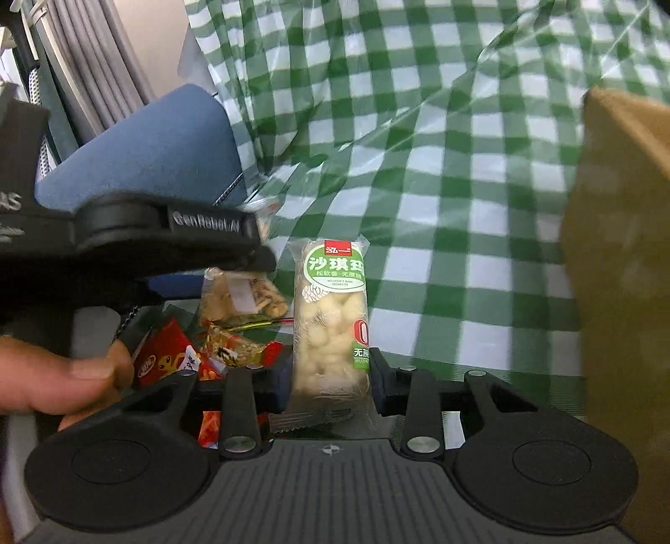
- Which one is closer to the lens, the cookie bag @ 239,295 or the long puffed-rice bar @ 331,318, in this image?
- It's the long puffed-rice bar.
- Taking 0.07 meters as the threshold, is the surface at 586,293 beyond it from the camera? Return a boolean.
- true
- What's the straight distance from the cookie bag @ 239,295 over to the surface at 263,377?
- Approximately 0.130 meters.
